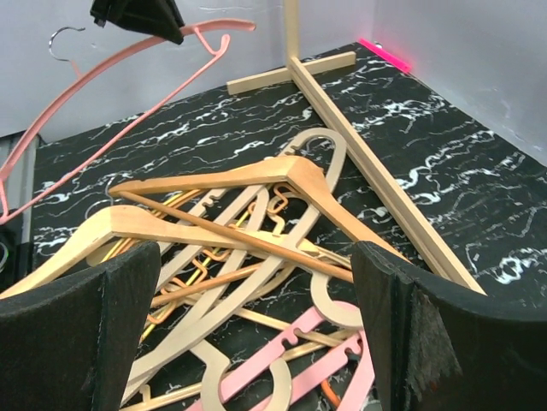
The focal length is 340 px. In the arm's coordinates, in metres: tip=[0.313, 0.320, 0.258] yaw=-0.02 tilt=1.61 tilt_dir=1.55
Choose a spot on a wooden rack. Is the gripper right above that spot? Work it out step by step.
Wooden rack: pixel (438, 254)
Spot straight below the gripper: (281, 372)
Offset right in the picture ≈ 0.174 m
Offset up in the picture ≈ 0.115 m
Picture right, in the arm's axes = (cos(yaw), sin(yaw)) = (cos(-0.02), sin(-0.02)) = (1.000, -0.020)
Picture up, in the arm's axes = (-sin(yaw), cos(yaw)) = (0.020, 1.000)
Move = offset right × picture right + offset up × picture up = 0.174 × (1.000, -0.020) + 0.115 × (0.020, 1.000) = (0.176, 0.112) m
Goal = tip + move = (0.313, 0.320) + (0.176, 0.112) = (0.489, 0.432) m
Distance to move = √(0.176² + 0.112²) = 0.209 m
Lined up (within 0.02 m)? 0.209 ≥ 0.02, so no
